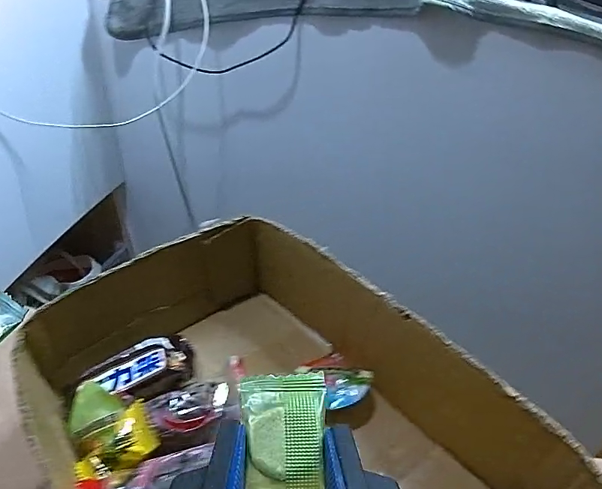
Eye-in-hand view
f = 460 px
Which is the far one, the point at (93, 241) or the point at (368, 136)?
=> point at (93, 241)
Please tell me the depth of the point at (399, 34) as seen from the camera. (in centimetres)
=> 48.2
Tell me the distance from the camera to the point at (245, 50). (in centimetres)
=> 55.4
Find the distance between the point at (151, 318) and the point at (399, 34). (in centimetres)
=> 41.0
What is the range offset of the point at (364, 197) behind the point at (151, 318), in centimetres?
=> 34.5
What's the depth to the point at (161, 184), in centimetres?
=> 72.2
